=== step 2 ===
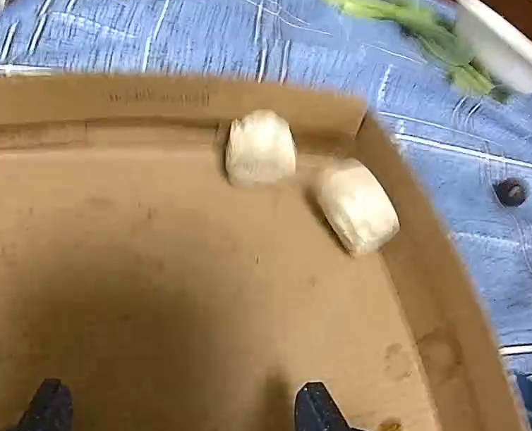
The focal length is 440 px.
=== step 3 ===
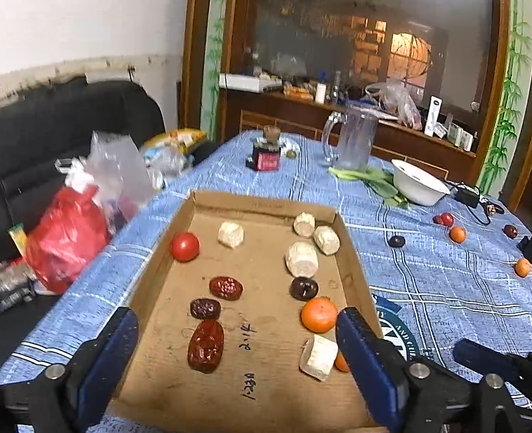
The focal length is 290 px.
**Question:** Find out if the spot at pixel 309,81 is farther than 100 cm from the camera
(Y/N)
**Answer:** Y.

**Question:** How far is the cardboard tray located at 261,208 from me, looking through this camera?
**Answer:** Roughly 39.6 cm.

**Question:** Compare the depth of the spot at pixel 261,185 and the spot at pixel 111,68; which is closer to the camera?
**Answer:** The spot at pixel 261,185.

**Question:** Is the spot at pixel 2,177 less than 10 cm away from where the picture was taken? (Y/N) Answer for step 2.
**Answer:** N.

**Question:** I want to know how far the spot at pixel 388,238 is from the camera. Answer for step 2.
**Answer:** Roughly 18.5 cm.

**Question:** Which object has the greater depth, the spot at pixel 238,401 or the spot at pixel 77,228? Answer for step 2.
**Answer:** The spot at pixel 77,228.

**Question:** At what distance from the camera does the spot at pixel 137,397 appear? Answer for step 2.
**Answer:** Roughly 12.0 cm.

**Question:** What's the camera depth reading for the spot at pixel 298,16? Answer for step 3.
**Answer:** Roughly 117.6 cm.

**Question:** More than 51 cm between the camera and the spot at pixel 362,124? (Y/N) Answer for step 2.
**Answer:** N.

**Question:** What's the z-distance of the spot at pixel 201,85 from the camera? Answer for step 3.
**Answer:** Roughly 150.5 cm.

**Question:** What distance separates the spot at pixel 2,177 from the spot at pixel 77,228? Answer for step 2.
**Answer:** Roughly 4.5 cm.

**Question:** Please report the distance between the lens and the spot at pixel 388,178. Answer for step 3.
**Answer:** Roughly 61.8 cm.

